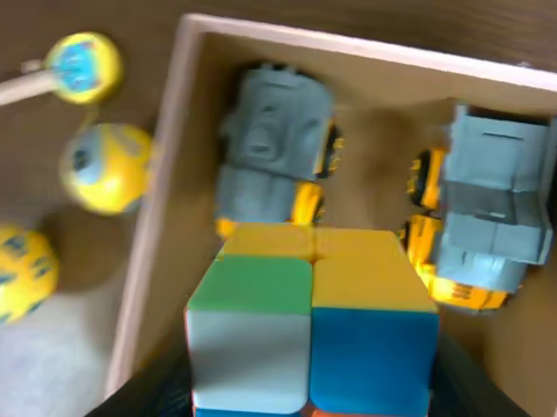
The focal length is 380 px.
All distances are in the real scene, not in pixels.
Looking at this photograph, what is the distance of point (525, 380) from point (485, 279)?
0.05 metres

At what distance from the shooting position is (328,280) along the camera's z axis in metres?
0.08

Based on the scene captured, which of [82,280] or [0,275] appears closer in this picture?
[0,275]

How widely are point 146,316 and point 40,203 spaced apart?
18.2 centimetres

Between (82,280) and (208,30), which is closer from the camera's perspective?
(208,30)

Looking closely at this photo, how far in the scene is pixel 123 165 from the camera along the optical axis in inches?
9.12

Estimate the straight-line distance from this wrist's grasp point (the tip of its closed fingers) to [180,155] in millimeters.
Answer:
114

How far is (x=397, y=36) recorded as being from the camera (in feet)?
0.79

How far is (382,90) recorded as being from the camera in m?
0.19

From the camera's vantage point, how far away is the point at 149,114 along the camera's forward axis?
0.28 m

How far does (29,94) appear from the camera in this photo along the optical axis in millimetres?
293

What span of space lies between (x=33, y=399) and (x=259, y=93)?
0.30 metres

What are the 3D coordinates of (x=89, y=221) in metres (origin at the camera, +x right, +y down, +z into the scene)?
(-0.143, 0.010, 0.292)

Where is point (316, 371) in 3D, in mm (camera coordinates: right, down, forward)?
(8, 32, 74)

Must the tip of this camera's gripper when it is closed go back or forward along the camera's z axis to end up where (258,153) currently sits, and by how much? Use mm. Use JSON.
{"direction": "forward", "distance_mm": 93}

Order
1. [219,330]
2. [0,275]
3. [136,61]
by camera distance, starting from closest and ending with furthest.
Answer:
[219,330] < [0,275] < [136,61]

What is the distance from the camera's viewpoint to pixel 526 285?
0.18 m

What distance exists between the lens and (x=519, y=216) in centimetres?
15.9

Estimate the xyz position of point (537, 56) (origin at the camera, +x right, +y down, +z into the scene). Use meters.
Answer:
(0.160, -0.094, 0.222)

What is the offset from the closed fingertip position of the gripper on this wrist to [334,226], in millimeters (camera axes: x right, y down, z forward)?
(34, -23, 155)

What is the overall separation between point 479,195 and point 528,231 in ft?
0.08

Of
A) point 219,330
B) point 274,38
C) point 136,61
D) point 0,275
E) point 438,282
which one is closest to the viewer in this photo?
point 219,330

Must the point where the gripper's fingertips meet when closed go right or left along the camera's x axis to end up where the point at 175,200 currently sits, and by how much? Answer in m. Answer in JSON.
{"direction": "left", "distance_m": 0.053}

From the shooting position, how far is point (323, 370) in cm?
7.4

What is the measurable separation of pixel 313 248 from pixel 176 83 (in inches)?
4.34

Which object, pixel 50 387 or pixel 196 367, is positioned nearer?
pixel 196 367
